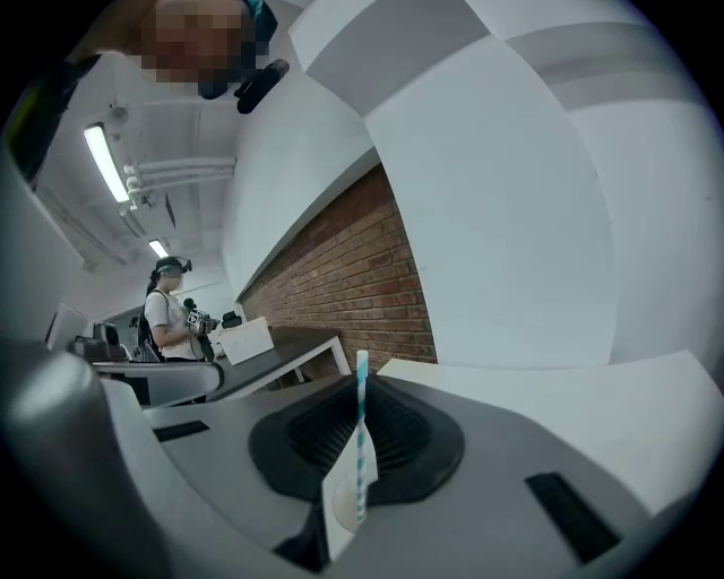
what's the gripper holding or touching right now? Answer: a straw with a flat white piece on it
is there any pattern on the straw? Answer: yeah, it has blue and white stripes.
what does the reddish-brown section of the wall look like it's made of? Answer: bricks
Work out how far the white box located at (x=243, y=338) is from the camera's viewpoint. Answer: 91.0 cm
